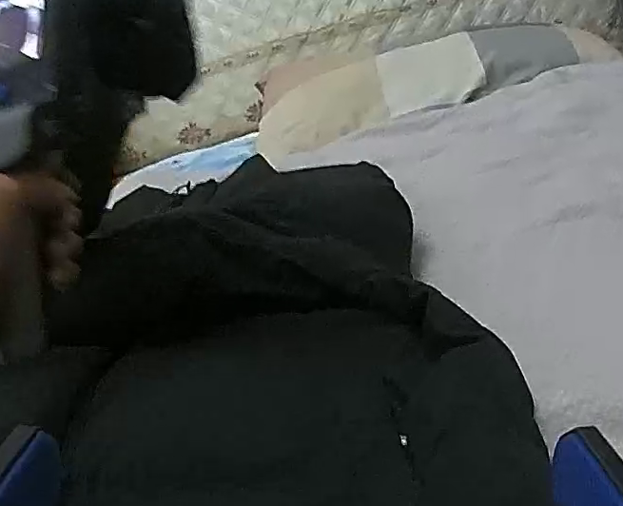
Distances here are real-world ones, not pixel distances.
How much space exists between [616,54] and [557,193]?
495mm

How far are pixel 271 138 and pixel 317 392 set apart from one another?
707 mm

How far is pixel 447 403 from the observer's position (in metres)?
0.281

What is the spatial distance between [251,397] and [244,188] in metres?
0.394

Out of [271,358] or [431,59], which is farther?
[431,59]

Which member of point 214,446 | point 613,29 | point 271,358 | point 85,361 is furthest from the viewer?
point 613,29

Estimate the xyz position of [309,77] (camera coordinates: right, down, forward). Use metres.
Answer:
(-0.003, -0.326, 1.052)

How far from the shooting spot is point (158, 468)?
11.10 inches

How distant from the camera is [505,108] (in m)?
0.750

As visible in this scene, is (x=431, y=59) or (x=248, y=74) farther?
(x=248, y=74)

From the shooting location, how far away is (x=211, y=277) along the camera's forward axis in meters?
0.434

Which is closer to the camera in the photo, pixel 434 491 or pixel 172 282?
pixel 434 491

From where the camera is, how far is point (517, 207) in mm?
534

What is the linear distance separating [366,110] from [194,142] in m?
0.510

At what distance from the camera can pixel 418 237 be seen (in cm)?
54.3

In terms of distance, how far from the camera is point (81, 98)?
0.936 ft

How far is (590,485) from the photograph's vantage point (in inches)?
3.71

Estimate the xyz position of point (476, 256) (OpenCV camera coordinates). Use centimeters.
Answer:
(14.1, 0.3, 48.5)

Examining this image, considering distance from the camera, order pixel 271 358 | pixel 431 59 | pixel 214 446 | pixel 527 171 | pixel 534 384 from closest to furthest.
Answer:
1. pixel 214 446
2. pixel 534 384
3. pixel 271 358
4. pixel 527 171
5. pixel 431 59

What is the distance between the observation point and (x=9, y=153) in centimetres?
25.9

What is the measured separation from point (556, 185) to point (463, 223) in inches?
4.30

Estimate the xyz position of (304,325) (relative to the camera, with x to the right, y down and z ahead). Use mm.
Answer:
(-5, 51, 407)

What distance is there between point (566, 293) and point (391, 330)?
13.9cm
